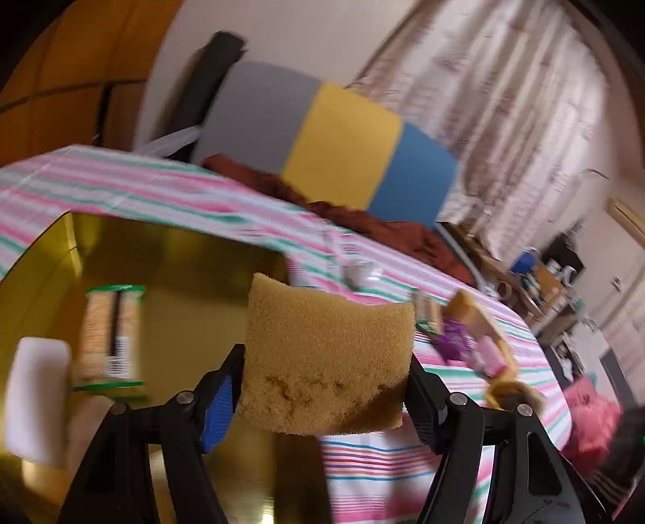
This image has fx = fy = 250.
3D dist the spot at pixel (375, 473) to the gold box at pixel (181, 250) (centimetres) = 28.0
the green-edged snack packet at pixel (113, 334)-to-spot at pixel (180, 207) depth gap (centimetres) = 18.4
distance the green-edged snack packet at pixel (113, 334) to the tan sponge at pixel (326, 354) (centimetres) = 16.5
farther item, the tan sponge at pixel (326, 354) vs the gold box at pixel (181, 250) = gold box
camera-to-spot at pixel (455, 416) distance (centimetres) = 6.4
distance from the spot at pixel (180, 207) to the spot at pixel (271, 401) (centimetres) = 33.9
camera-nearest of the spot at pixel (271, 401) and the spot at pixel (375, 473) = spot at pixel (271, 401)
